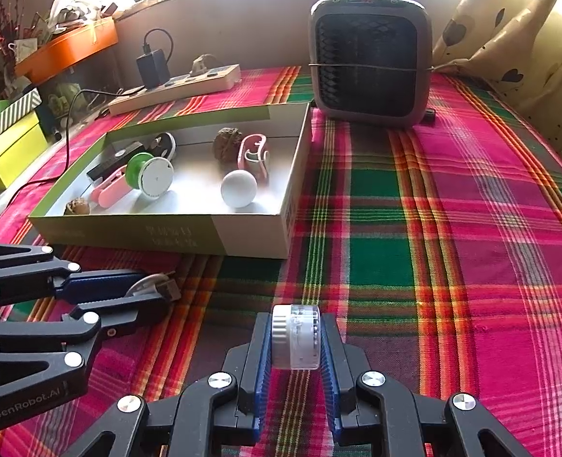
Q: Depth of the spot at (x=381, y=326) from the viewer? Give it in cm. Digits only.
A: 13.5
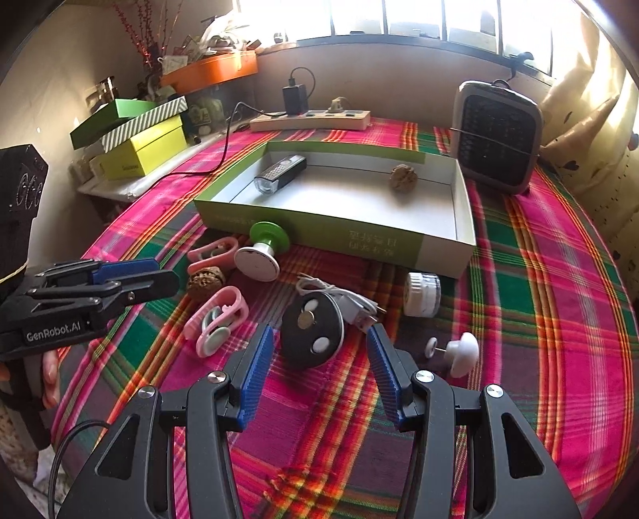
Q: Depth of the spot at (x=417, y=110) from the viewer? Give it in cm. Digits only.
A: 46.3
